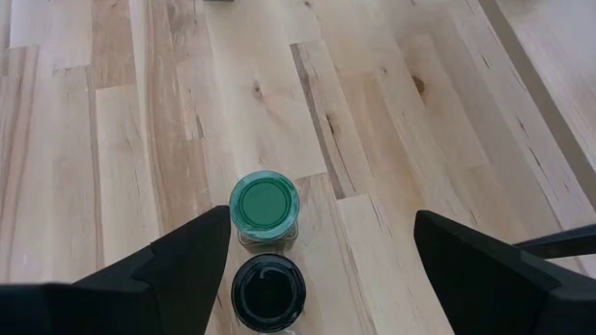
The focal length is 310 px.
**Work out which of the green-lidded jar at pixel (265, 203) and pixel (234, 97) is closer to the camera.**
The green-lidded jar at pixel (265, 203), by the look of it.

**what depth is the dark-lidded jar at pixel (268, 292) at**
The depth is 18 cm.

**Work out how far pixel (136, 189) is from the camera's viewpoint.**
It's roughly 30 cm from the lens.

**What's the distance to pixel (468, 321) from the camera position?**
8 cm or so.

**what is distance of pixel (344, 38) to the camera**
Somewhere near 39 cm.

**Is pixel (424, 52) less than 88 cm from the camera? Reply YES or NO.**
YES

